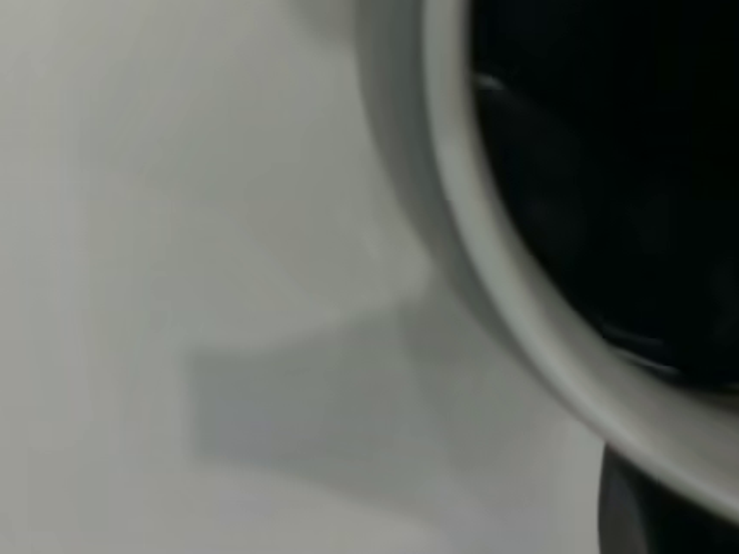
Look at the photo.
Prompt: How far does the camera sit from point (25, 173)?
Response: Its depth is about 19.5 cm.

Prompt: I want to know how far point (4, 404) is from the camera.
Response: The depth is 21.1 cm.

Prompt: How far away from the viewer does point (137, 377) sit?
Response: The depth is 20.6 cm.

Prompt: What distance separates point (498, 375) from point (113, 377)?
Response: roughly 7.5 cm

